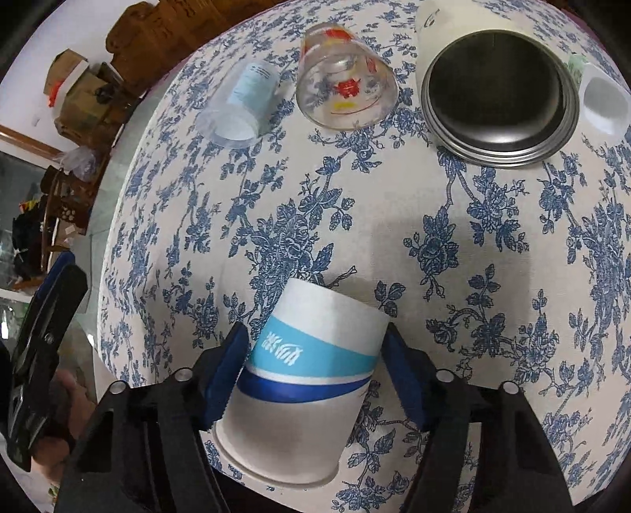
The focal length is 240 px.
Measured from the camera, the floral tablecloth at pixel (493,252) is 106 mm away.
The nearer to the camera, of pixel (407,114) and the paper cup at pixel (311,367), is the paper cup at pixel (311,367).
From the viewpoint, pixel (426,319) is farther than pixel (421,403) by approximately 52 mm.
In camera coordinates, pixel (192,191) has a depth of 225 mm.
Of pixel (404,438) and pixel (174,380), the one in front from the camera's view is pixel (174,380).
